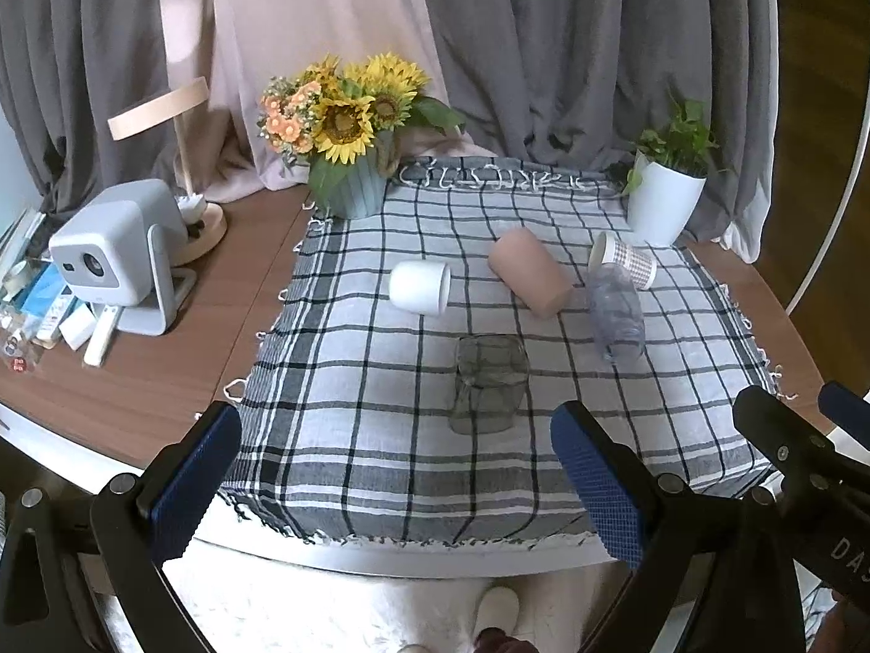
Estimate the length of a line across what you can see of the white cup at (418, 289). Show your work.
True size ~ 6.4 cm
Edges: (415, 313), (422, 260)
Apparent size = sqrt((422 - 415)**2 + (313 - 260)**2) = 53 px
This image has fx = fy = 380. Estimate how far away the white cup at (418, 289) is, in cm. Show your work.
Depth = focal length * true size / apparent size = 380 * 6.4 / 53 = 45.9 cm
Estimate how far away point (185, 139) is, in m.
0.63
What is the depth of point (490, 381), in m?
0.30
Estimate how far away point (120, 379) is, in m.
0.41
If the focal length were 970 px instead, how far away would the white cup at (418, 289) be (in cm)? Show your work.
Depth = focal length * true size / apparent size = 970 * 6.4 / 53 = 117.1 cm
